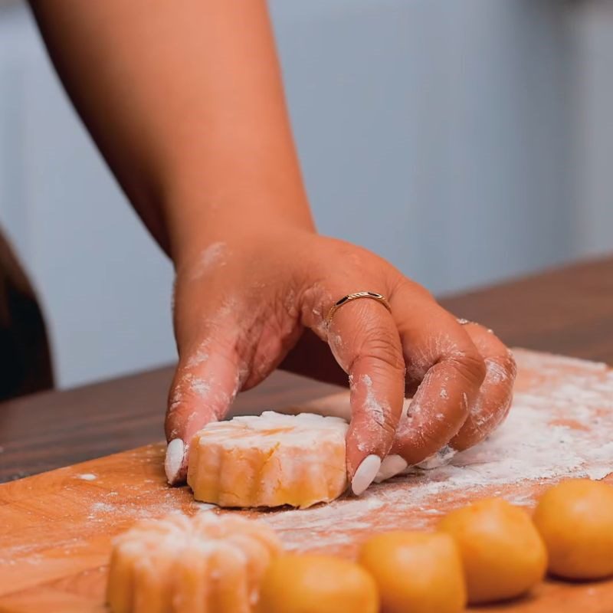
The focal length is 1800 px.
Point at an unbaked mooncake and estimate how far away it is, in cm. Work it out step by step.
Location: (270, 460)
Edge pixels: (188, 467), (343, 456)
Size in pixels = sqrt((343 - 188)**2 + (467 - 456)**2) = 155 px
Real size ~ 5.2 cm
Distance from the camera = focal length * real size / size in pixels = 1800 * 5.2 / 155 = 60.4 cm
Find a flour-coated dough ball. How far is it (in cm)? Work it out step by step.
Location: (496, 549)
Edge pixels: (469, 505), (524, 592)
Size in pixels = sqrt((524 - 469)**2 + (592 - 505)**2) = 103 px
Real size ~ 3.0 cm
Distance from the camera = focal length * real size / size in pixels = 1800 * 3.0 / 103 = 52.4 cm
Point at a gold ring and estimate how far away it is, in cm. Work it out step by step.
Location: (355, 298)
Edge pixels: (328, 311), (384, 296)
Size in pixels = sqrt((384 - 328)**2 + (311 - 296)**2) = 58 px
Real size ~ 2.1 cm
Distance from the camera = focal length * real size / size in pixels = 1800 * 2.1 / 58 = 65.2 cm
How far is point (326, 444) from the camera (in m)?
0.604
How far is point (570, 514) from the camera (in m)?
0.531
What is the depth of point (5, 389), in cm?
86.6
